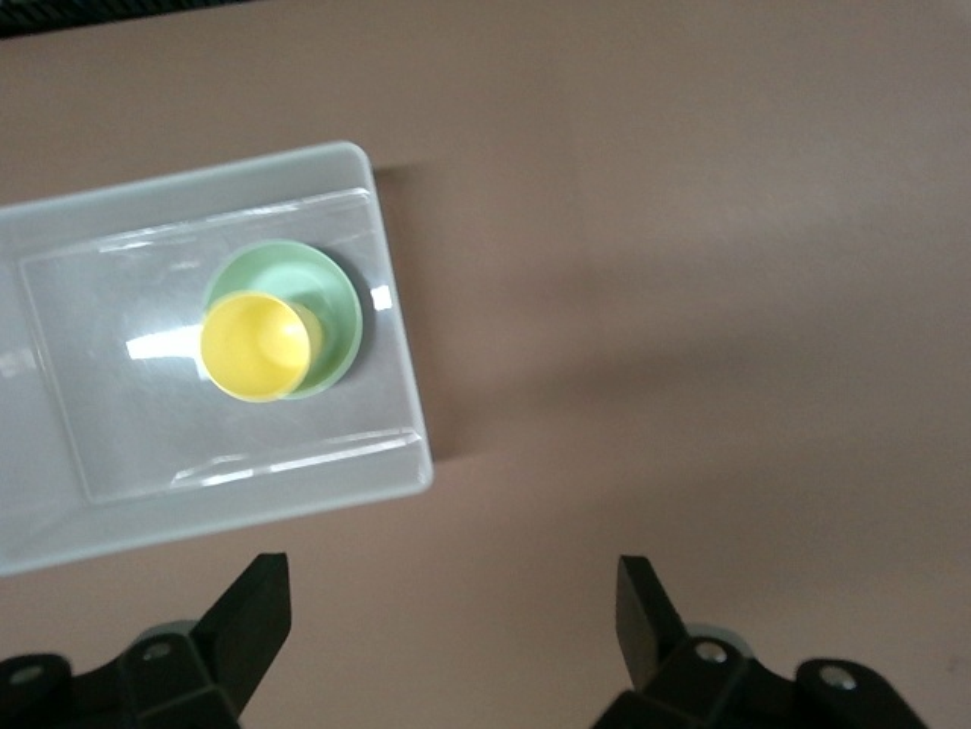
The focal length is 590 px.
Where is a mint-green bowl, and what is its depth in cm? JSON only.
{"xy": [289, 269], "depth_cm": 48.2}
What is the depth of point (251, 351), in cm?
45.7
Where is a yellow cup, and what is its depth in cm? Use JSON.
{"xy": [261, 342], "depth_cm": 46.9}
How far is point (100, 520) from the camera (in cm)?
46.6
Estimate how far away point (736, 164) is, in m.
0.49
